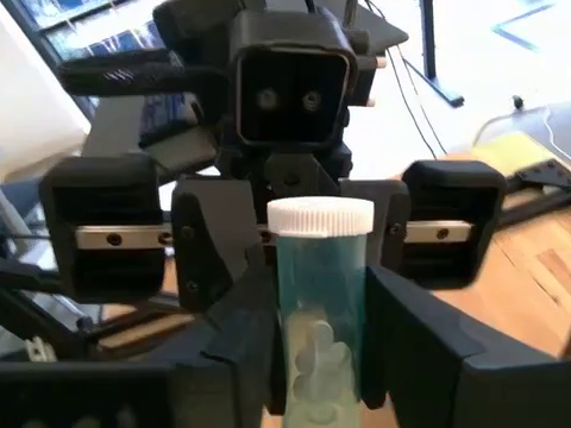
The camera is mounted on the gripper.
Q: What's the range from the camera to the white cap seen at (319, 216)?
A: ~3.5in
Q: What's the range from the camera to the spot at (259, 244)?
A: ~5.7in
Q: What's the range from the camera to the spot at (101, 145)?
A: ~38.2in
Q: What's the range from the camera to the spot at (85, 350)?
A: ~21.4in
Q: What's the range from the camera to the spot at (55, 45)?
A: ~99.3in
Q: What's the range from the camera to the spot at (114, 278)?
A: ~6.6in
